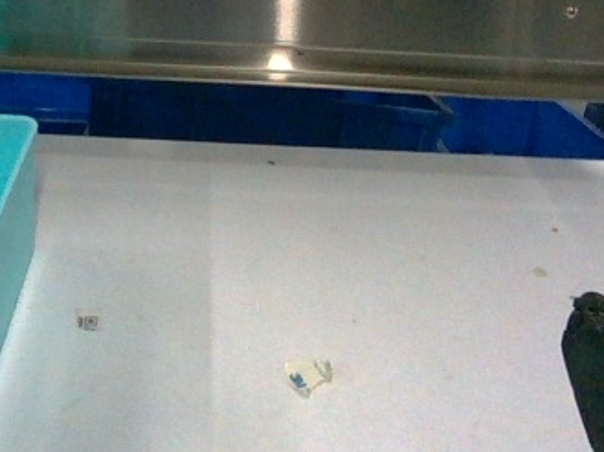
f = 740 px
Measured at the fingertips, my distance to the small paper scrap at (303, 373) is 366 mm.
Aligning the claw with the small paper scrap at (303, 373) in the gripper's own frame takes 53 mm to the right and 277 mm down.
